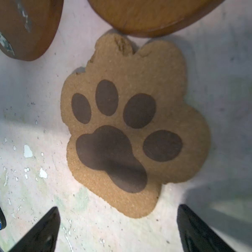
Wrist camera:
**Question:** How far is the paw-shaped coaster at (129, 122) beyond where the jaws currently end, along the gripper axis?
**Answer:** The fingertips would draw even with the paw-shaped coaster at (129, 122) after a forward move of 32 mm.

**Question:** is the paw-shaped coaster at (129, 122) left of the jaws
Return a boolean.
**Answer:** false

